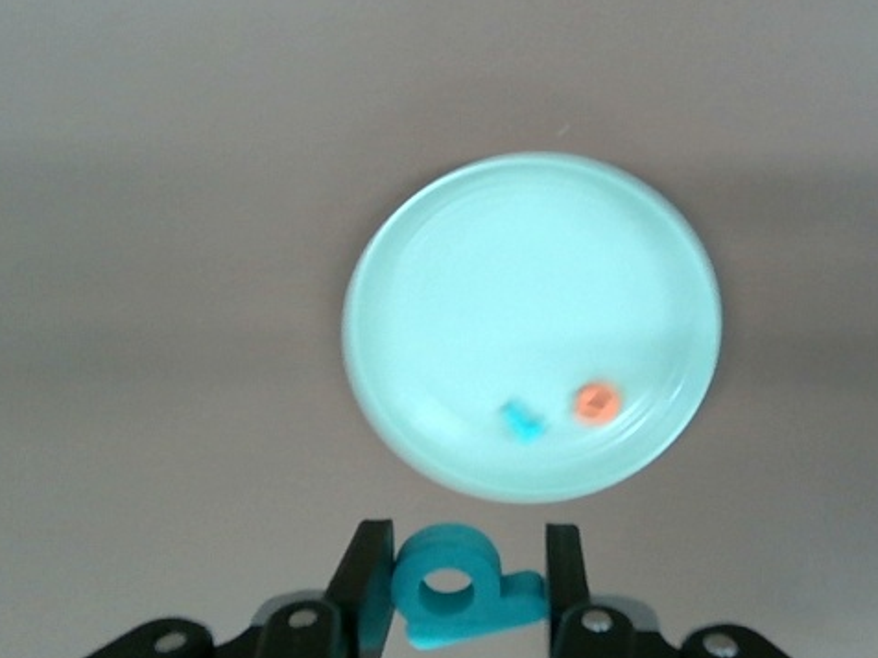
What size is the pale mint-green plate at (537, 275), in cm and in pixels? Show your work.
Real span ≈ 19.9 cm
Edge pixels: (344, 328), (720, 328)
Apparent span = 720 - 344 = 376 px
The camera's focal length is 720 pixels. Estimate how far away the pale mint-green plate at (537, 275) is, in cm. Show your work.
Depth = focal length · real span / apparent span = 720 · 19.9 / 376 = 38.1 cm
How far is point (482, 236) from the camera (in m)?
0.38
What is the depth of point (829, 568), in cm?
46.1
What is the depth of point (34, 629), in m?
0.49
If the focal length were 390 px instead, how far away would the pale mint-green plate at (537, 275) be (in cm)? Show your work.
Depth = focal length · real span / apparent span = 390 · 19.9 / 376 = 20.6 cm
